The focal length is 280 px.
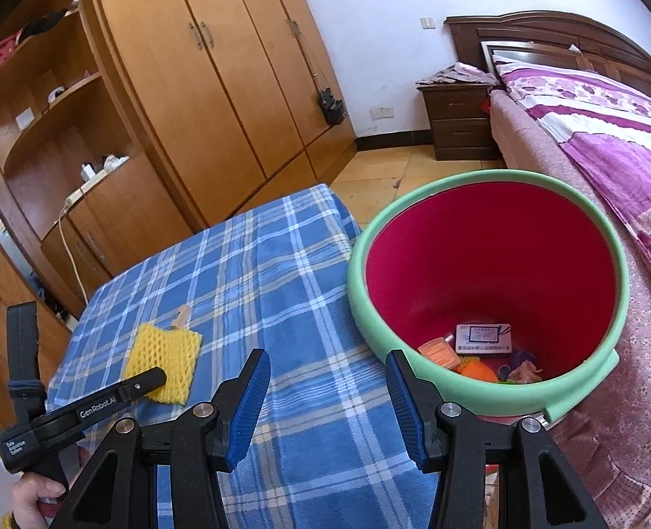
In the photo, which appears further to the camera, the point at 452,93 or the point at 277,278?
the point at 452,93

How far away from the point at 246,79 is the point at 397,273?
1.23 metres

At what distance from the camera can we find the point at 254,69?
1076 millimetres

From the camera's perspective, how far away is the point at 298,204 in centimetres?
42.7

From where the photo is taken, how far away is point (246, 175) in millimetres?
1122

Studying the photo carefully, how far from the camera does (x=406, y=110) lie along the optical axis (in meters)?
1.82

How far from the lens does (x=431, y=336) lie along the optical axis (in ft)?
1.25

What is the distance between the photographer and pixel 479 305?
0.37 metres

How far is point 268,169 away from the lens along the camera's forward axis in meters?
1.24

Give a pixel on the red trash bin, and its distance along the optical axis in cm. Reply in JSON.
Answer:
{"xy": [490, 263], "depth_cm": 31.7}

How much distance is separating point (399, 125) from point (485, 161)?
0.75m

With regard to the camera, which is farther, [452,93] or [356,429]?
[452,93]

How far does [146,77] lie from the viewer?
2.087 ft

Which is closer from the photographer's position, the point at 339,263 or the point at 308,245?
the point at 339,263

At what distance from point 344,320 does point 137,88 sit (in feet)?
3.19

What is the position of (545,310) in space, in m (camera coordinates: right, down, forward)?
(0.278, 0.052, 0.271)

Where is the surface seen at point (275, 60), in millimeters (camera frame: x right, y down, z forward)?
(-269, -1111, 1202)

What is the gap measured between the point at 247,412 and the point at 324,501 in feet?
0.32
